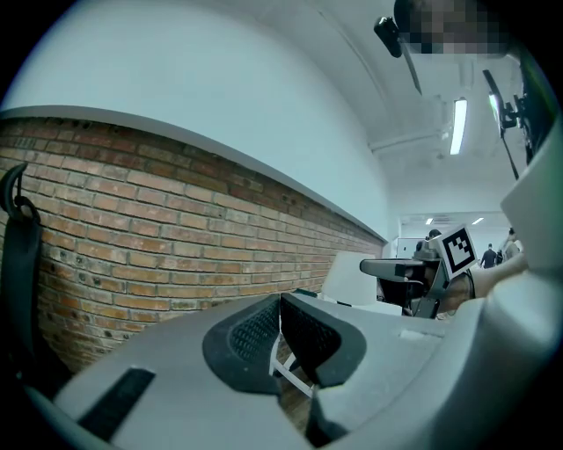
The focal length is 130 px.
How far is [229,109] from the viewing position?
0.427 meters

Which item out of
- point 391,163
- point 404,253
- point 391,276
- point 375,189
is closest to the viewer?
point 391,276

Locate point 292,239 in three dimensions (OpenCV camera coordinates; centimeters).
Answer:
(6.6, 8.5, 83.4)

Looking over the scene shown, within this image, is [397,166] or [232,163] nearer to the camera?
[232,163]

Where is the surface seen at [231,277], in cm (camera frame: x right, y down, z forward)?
(-23.5, 24.1, 58.5)

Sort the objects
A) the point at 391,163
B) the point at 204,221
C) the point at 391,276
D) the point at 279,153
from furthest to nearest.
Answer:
the point at 391,163
the point at 279,153
the point at 204,221
the point at 391,276

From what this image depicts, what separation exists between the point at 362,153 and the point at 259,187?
5.158 ft

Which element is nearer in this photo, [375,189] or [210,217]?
[210,217]

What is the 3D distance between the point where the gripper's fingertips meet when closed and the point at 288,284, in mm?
766

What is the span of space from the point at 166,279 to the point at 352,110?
8.400 feet

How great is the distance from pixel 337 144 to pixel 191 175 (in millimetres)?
1100

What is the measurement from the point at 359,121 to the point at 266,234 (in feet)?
7.325

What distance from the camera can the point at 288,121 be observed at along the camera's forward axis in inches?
24.87

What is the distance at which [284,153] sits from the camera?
61.1 cm

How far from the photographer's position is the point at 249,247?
2.125 feet

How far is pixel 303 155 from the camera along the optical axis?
2.291 feet

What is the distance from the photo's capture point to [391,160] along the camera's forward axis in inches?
89.12

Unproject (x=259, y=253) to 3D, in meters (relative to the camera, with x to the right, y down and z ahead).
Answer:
(-0.119, 0.143, 0.681)

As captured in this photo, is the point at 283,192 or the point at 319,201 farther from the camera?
the point at 319,201

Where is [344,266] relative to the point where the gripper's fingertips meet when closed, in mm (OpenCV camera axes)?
(210, 89, 323)

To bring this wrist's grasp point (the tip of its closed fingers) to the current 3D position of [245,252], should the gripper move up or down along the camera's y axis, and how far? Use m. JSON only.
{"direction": "down", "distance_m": 0.077}

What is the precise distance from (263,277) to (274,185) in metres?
0.520

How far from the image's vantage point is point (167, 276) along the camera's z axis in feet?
1.354

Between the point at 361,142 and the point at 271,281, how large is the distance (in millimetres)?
2006

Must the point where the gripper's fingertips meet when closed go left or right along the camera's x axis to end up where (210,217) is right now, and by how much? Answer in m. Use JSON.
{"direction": "left", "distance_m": 0.313}

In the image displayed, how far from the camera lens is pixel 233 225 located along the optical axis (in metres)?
0.600

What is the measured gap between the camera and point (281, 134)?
23.70 inches
